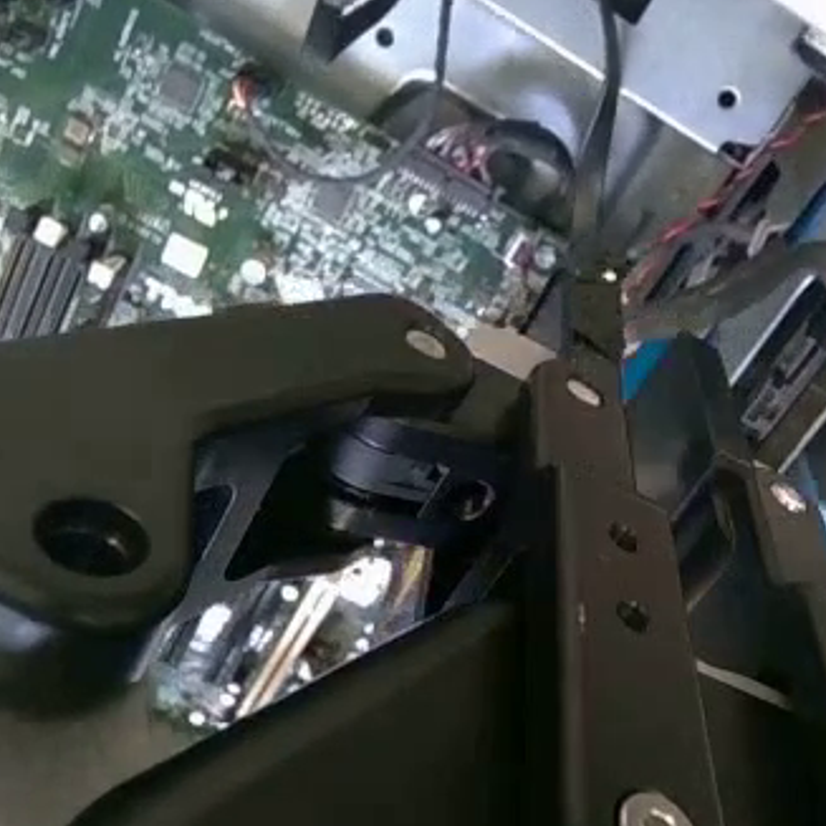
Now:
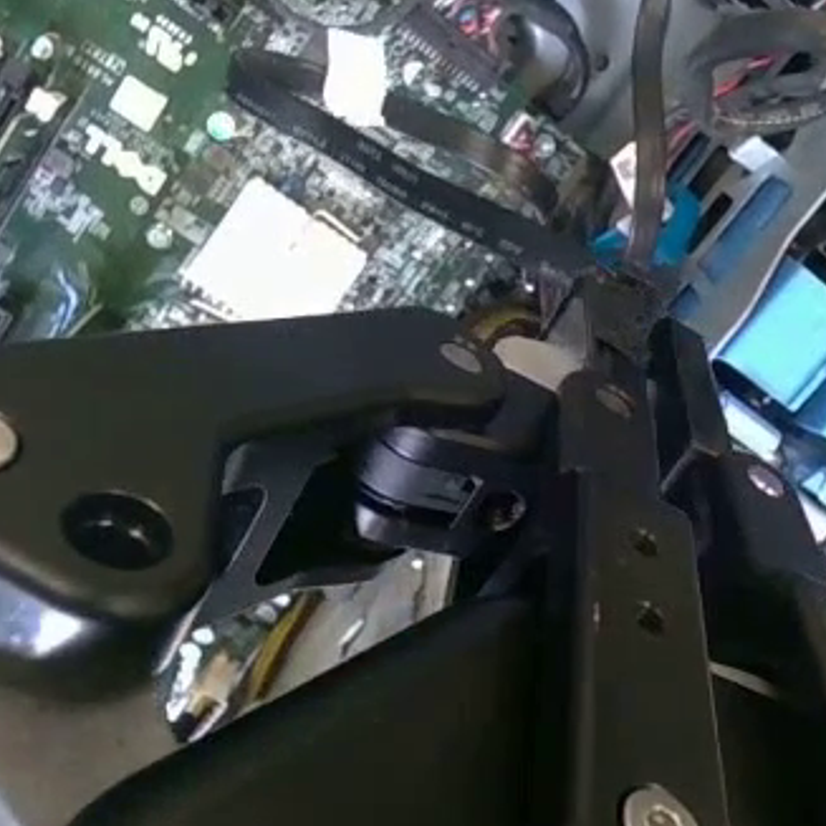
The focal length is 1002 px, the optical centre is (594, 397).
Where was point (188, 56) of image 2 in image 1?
[220, 212]
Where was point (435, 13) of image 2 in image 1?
[429, 153]
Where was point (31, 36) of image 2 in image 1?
[89, 211]
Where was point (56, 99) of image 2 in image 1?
[114, 265]
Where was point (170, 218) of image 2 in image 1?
hidden
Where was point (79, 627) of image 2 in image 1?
on the gripper
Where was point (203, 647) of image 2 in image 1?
hidden
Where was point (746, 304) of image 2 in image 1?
hidden
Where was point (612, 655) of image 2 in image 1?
on the gripper
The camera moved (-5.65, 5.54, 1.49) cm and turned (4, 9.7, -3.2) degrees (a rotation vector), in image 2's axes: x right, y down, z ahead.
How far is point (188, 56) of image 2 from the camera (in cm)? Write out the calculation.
In image 1: (220, 212)
Lens distortion: small
Without the rotation = (220, 212) rotated by (-4, -9.7, 3.2) degrees = (28, 245)
Shift in y = 245 − 56 = 189 px
Pixels from centre = 245 − 397 = -152 px
Depth = (focal length × move down − pixels from centre × move ahead) ÷ shift = (1002 × 5.54 − (-152) × 1.49) ÷ 189 = (5551.08 − (-226.48)) ÷ 189 = 5777.56 ÷ 189 = 30.6 cm
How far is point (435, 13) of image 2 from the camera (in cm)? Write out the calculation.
In image 1: (429, 153)
Lens distortion: small
Without the rotation = (429, 153) rotated by (-4, -9.7, 3.2) degrees = (265, 204)
Shift in y = 204 − 13 = 191 px
Pixels from centre = 204 − 397 = -193 px
Depth = (focal length × move down − pixels from centre × move ahead) ÷ shift = (1002 × 5.54 − (-193) × 1.49) ÷ 191 = (5551.08 − (-287.57)) ÷ 191 = 5838.65 ÷ 191 = 30.6 cm
